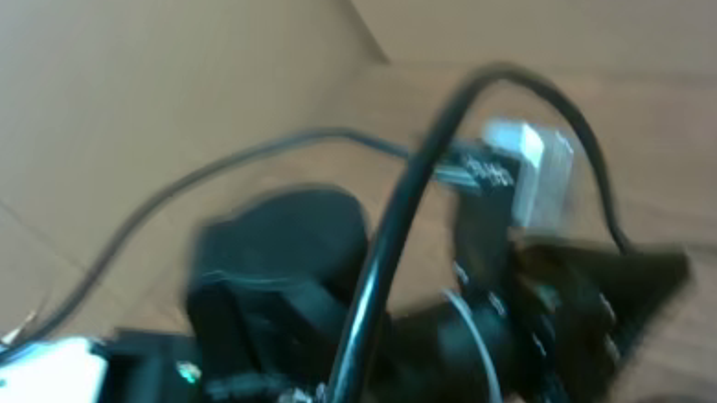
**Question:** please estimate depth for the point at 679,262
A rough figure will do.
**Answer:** 11 inches from the camera.

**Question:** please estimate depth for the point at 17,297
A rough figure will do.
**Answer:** 34 inches from the camera.

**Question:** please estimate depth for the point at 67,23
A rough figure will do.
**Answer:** 33 inches from the camera.

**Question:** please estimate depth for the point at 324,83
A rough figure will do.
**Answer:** 42 inches from the camera.

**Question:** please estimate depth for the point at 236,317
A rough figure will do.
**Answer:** 8 inches from the camera.

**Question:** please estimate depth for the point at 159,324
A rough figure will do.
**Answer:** 34 inches from the camera.

